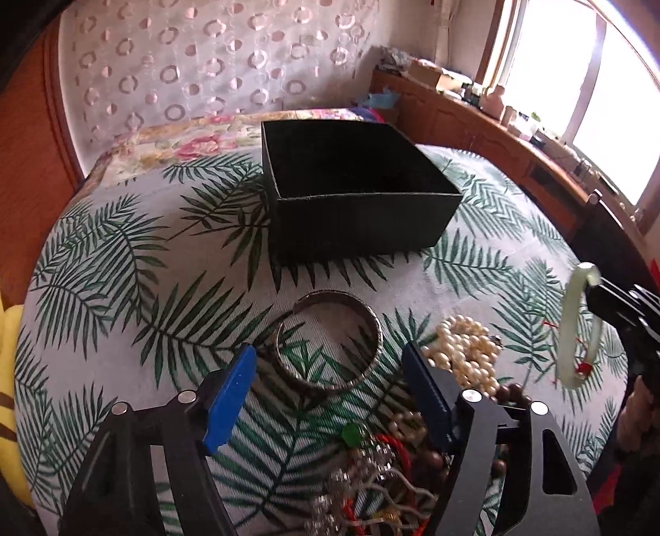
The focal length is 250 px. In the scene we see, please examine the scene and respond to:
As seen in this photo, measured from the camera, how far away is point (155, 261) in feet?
0.521

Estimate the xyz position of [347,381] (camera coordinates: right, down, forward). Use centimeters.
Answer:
(1.0, 5.5, 13.1)

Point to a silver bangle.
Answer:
[330, 342]

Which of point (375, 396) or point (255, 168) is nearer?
point (375, 396)

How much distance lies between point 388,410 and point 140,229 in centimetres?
23.6

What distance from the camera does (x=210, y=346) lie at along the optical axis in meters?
0.131

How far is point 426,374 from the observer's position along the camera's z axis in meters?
0.085

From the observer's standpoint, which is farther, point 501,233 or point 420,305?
point 501,233

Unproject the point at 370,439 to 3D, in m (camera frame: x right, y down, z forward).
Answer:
(0.020, 0.078, 0.107)

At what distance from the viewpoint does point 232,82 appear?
4.342 feet

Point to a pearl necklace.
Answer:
(466, 351)

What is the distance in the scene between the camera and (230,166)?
0.239 meters

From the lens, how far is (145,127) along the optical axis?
4.117 feet

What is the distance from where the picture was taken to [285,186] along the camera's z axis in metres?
0.215

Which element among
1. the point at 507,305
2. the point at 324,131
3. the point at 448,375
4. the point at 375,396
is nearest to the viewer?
the point at 448,375

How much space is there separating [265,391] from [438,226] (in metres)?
0.161

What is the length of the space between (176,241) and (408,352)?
18.0 centimetres

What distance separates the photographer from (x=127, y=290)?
14.1 cm

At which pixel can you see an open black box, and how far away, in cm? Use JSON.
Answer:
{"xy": [355, 194], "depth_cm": 13.2}

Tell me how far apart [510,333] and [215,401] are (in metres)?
0.203
